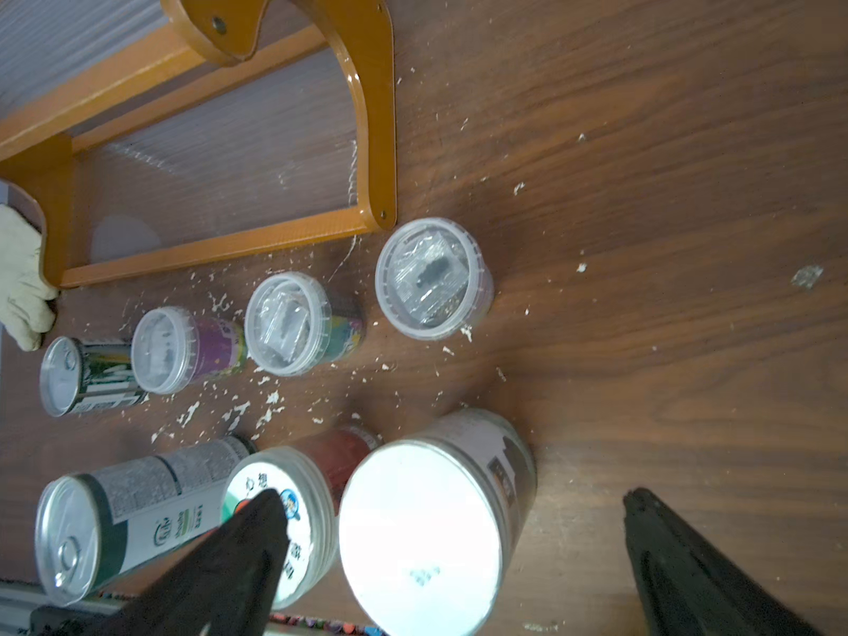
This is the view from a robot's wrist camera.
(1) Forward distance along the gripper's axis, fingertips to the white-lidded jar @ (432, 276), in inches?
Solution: 5.4 in
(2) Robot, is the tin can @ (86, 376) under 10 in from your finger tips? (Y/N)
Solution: N
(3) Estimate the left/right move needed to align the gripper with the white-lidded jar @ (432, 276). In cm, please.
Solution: 1.3 cm to the left
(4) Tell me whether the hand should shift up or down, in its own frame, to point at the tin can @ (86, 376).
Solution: down
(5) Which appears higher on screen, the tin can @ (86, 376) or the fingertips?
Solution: the tin can @ (86, 376)
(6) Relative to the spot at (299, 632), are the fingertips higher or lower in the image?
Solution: higher
